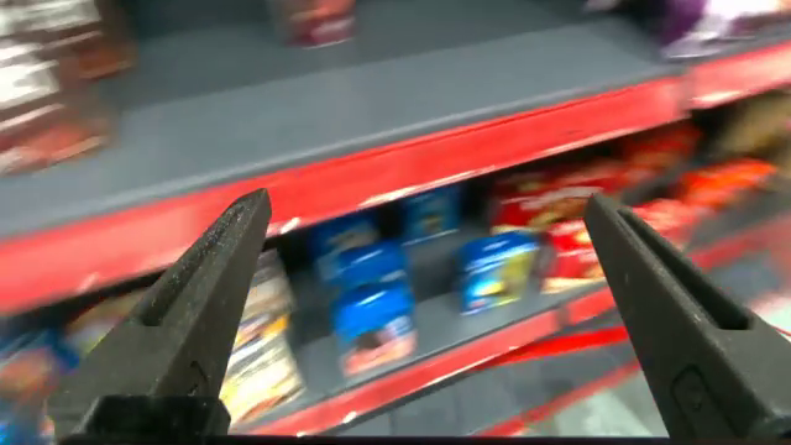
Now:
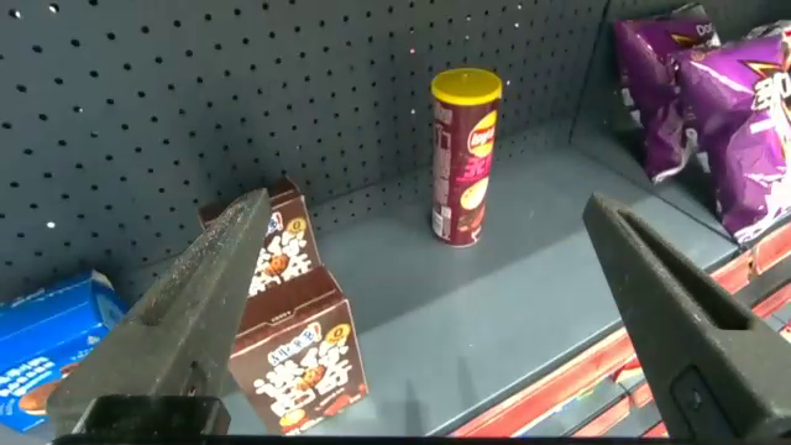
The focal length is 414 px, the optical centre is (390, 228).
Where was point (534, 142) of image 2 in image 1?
out of view
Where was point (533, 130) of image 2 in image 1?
out of view
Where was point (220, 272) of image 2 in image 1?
on the gripper
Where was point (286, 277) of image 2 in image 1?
[38, 17]
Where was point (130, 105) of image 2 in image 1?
out of view
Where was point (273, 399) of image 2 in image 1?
out of view
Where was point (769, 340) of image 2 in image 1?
on the gripper
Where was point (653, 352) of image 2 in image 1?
on the gripper
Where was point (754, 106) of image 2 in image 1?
out of view
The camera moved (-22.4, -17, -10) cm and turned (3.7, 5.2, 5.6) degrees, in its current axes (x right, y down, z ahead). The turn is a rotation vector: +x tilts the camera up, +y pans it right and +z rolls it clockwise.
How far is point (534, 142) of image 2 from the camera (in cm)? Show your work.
Same point in image 1: out of view, so can't triangulate
Estimated depth ≈ 63.9 cm
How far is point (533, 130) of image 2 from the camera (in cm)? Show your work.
Same point in image 1: out of view, so can't triangulate
Estimated depth ≈ 62.2 cm
